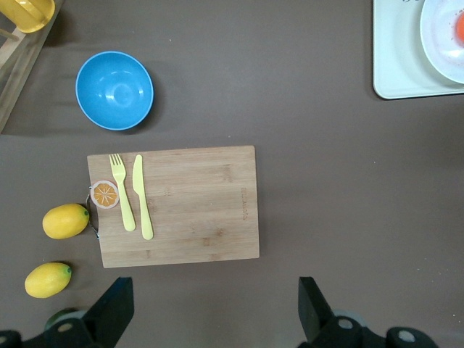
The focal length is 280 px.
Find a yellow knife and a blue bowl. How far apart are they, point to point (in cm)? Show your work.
Yellow knife: at (138, 174), depth ≈ 55.7 cm
Blue bowl: at (114, 92), depth ≈ 53.3 cm
Gap in the image plane ≈ 16.0 cm
Depth gap = 55.7 - 53.3 = 2.4 cm
Distance = √(gap in the image plane² + depth gap²) = √(16.0² + 2.4²) = 16.2 cm
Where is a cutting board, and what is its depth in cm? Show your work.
Pixel: (201, 193)
Edges: (97, 211), (256, 202)
Size in the image = √((256 - 97)² + (211 - 202)²) = 159 px
Physical size ≈ 32.5 cm
Depth = focal length · physical size / size in the image = 280 · 32.5 / 159 = 57.2 cm
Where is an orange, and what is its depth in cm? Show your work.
Pixel: (104, 191)
Edges: (90, 194), (118, 194)
Size in the image = 118 - 90 = 28 px
Physical size ≈ 5.7 cm
Depth = focal length · physical size / size in the image = 280 · 5.7 / 28 = 57.0 cm
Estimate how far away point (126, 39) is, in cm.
53.1
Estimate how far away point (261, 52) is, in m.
0.543
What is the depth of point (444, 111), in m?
0.573
